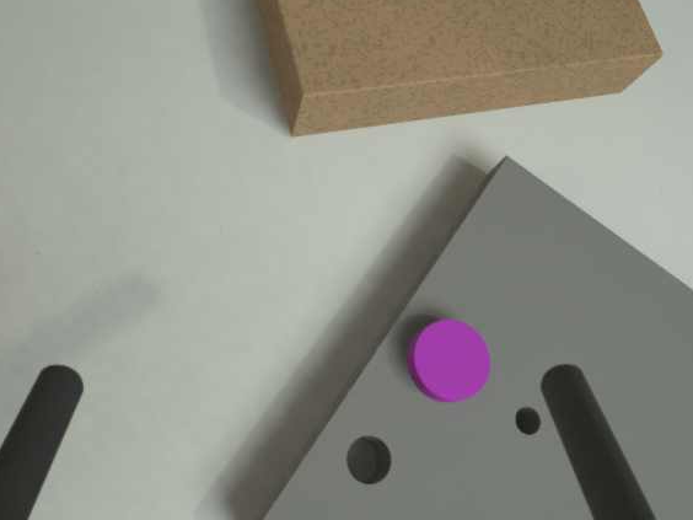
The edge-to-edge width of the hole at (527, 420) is 1.0 cm.
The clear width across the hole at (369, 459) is 1.6 cm.
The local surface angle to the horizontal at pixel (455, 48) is 0 degrees.
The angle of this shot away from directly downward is 21 degrees.
